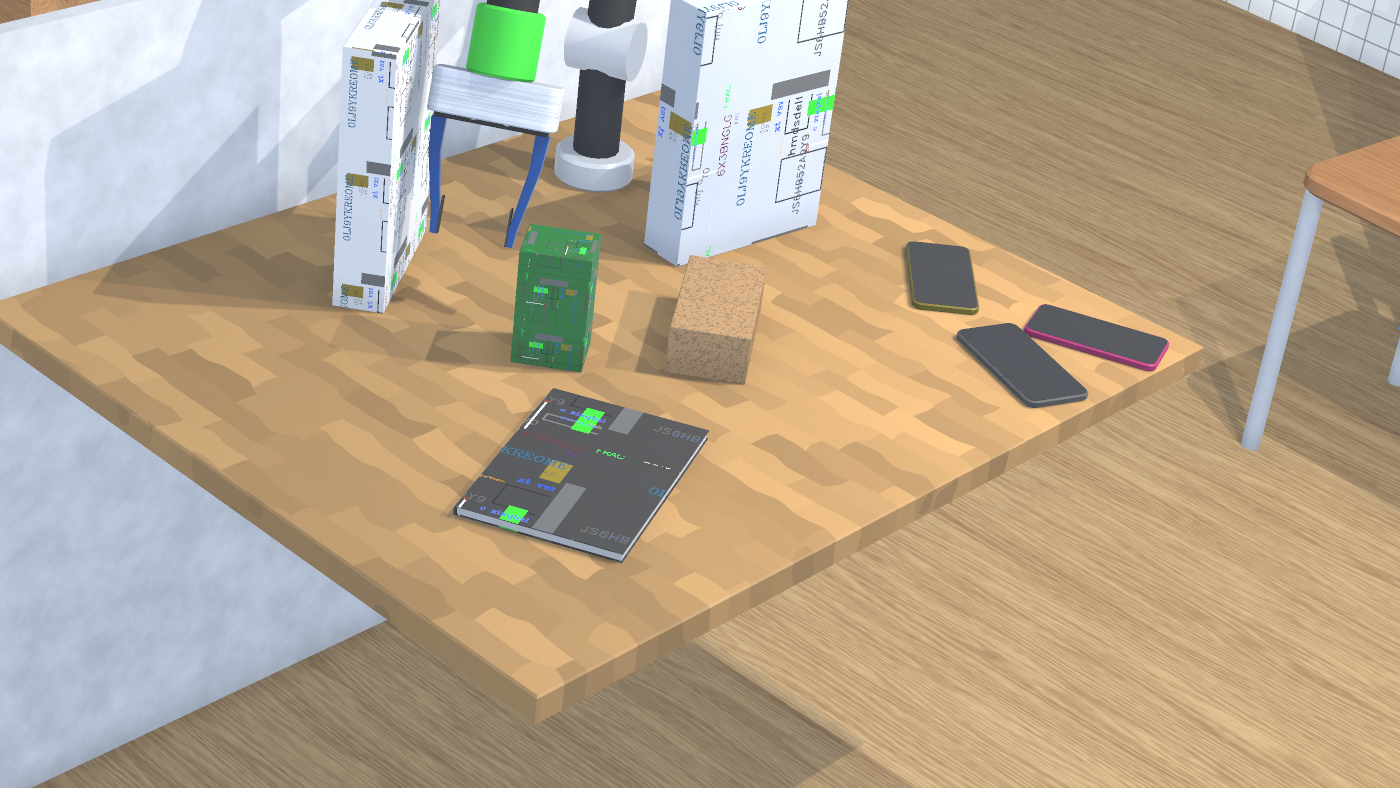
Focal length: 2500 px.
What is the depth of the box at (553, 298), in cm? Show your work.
Actual size ≈ 13.8 cm
Endpoints: (547, 366), (561, 228)
Size in pixels = √((561 - 547)² + (366 - 228)²) = 139 px
Depth = focal length · actual size / size in pixels = 2500 · 13.8 / 139 = 248.2 cm
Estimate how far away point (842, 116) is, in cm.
471.3
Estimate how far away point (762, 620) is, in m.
3.273
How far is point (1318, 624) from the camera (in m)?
3.408
